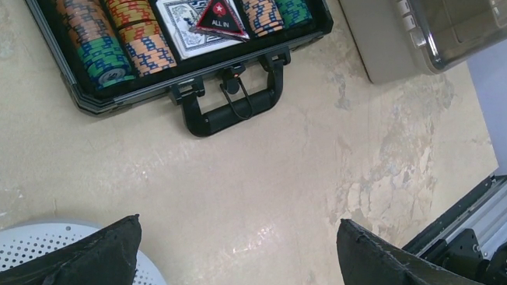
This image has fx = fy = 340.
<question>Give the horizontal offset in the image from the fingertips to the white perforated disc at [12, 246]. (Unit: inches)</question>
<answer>Probably 6.7in left.</answer>
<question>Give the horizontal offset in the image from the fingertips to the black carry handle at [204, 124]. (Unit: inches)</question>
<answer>Probably 1.9in left.</answer>
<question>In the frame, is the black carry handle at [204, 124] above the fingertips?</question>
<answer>Yes.</answer>
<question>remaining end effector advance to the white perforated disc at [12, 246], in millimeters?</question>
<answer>38mm from the fingertips.</answer>
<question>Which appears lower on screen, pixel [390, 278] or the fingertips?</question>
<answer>Pixel [390, 278] is lower in the picture.</answer>
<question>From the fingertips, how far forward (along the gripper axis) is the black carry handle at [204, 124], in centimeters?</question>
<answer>19.9cm.</answer>
